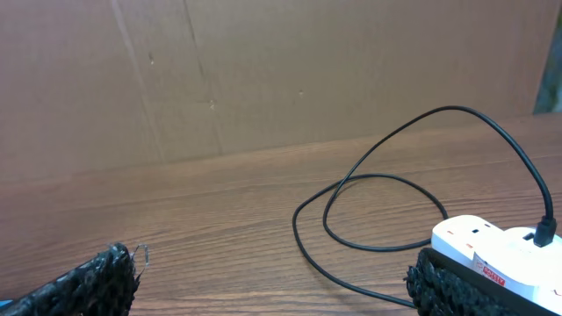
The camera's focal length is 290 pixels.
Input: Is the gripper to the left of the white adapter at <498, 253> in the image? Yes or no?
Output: Yes.
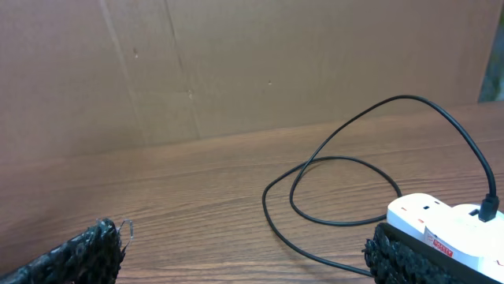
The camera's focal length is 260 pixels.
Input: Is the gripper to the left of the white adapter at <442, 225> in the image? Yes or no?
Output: Yes.
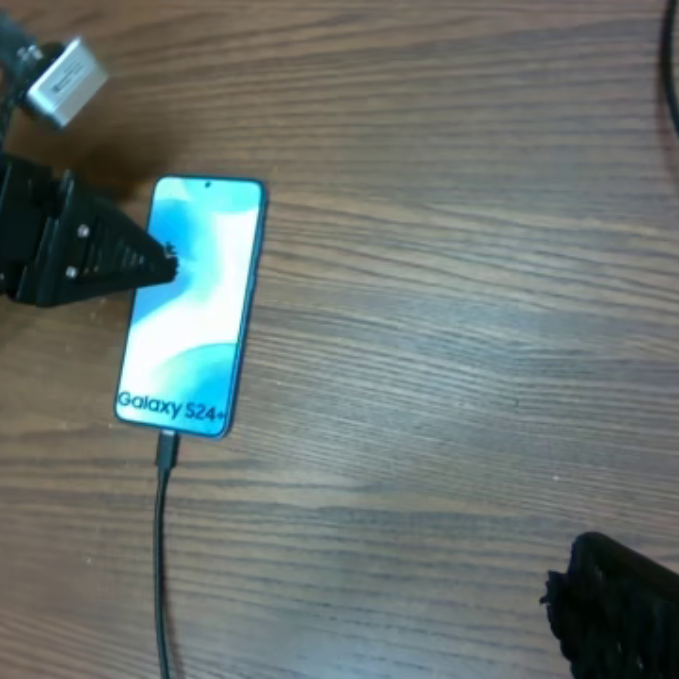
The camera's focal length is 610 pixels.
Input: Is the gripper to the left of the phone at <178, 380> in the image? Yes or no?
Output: No.
